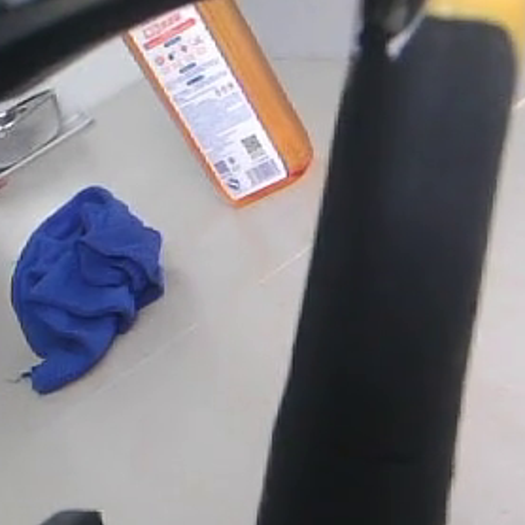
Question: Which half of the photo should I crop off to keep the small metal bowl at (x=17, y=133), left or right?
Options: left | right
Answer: right

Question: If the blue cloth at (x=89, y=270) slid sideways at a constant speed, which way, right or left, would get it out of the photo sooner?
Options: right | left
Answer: left

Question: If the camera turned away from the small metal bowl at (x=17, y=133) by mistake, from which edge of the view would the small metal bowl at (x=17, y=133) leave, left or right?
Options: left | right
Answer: left

